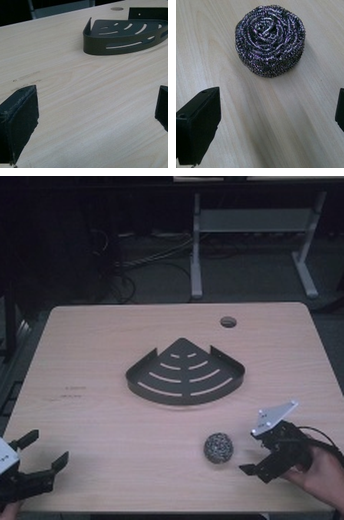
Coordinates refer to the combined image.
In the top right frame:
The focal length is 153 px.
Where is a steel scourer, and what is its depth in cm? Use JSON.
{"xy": [270, 40], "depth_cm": 11.4}
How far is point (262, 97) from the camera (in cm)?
14.2
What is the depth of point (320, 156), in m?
0.12
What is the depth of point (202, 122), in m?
0.07
